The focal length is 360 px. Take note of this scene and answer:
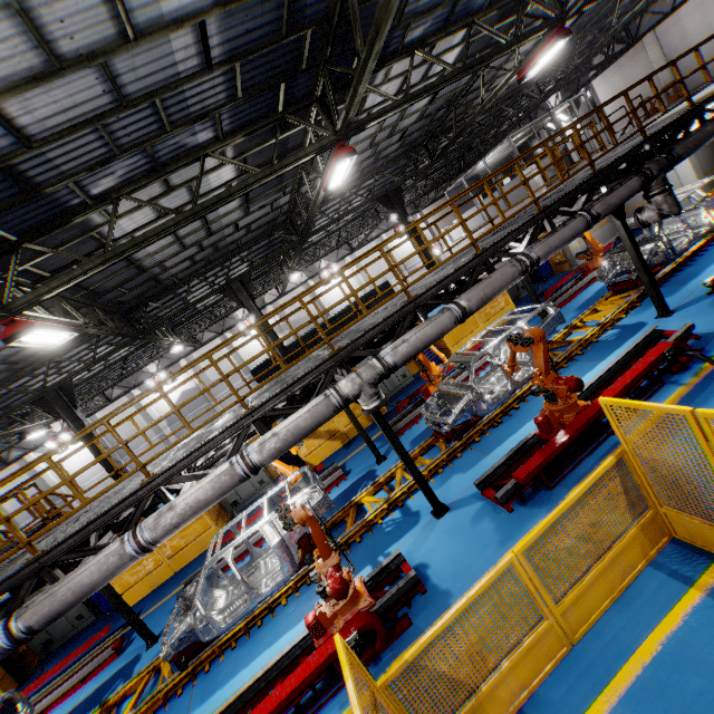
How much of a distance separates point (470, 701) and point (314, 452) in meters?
11.0

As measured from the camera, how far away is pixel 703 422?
3406 millimetres

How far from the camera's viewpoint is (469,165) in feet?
83.1

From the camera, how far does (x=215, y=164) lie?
831 centimetres

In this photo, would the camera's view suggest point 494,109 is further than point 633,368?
Yes

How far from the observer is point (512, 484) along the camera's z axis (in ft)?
21.9

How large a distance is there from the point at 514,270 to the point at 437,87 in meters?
5.11

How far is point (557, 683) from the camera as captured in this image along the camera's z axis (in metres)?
4.09

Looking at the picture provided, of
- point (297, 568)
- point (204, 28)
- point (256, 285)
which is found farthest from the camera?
point (256, 285)

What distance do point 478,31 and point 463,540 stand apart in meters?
13.2

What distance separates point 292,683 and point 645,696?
14.8 ft

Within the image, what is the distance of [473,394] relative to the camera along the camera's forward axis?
9273mm

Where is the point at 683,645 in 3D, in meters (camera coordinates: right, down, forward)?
(3.44, 3.04, 3.77)

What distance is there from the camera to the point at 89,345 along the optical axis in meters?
15.0

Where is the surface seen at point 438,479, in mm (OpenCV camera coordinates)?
(2037, 3034, 8867)

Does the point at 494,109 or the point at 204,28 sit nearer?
the point at 204,28

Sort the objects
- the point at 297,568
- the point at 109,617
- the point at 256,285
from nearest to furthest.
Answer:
the point at 297,568
the point at 109,617
the point at 256,285

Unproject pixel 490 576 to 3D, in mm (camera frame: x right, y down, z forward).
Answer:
(1495, 2459, 4004)

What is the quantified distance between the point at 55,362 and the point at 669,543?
18.8 m

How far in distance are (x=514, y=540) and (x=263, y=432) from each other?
4.80 meters

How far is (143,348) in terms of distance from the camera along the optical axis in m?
22.0

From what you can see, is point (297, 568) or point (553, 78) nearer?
point (297, 568)

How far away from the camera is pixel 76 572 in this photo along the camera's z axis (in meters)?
5.58
